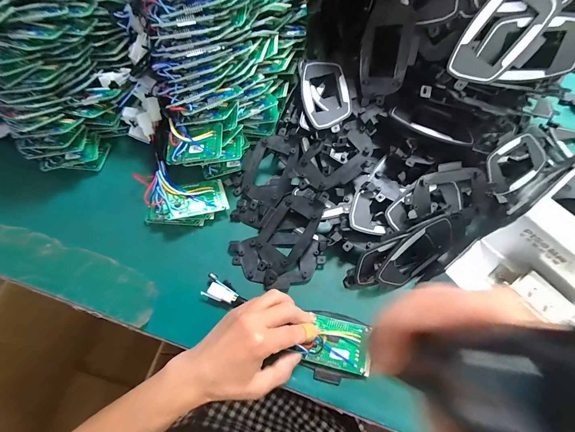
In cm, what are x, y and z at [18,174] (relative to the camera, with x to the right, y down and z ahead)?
(-50.8, -7.8, 54.4)

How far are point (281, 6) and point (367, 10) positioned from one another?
0.142 metres

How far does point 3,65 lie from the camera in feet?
1.042

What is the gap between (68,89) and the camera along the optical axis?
0.390 meters

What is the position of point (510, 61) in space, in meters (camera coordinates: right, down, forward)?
(0.230, -0.158, 0.296)

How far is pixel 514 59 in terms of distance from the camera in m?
0.295

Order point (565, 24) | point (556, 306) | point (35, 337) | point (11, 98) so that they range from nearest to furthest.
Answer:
point (556, 306) < point (565, 24) < point (11, 98) < point (35, 337)

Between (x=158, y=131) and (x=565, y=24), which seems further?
(x=158, y=131)

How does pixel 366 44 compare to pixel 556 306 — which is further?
pixel 366 44

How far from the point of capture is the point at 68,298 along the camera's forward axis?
0.361 metres

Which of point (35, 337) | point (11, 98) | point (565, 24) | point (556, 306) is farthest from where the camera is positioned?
point (35, 337)

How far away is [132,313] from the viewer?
345 mm

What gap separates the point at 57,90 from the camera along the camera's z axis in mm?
377

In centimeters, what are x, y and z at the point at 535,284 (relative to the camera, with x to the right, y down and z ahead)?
(21.5, 5.9, 25.0)

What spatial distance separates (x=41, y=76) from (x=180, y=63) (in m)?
0.179

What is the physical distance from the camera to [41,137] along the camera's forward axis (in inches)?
15.20

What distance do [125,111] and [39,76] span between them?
0.330 ft

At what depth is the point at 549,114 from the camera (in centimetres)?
40.4

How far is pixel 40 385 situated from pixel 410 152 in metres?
1.044

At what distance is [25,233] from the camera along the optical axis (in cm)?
39.4

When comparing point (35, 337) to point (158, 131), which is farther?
point (35, 337)

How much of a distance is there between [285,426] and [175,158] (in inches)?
15.52

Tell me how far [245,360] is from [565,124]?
1.898 ft
